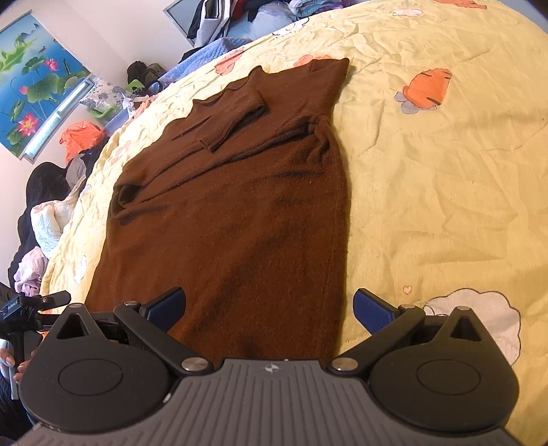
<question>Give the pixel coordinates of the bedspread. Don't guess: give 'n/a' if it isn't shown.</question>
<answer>428,172</answer>
